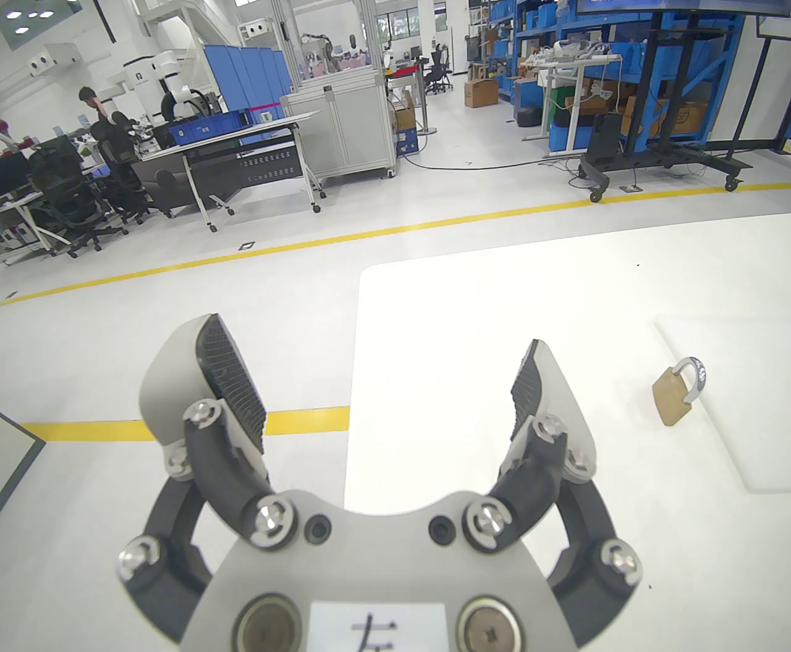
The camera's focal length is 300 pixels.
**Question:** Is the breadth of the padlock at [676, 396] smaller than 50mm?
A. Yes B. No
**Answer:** A

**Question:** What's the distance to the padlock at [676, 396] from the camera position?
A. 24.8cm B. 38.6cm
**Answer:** A

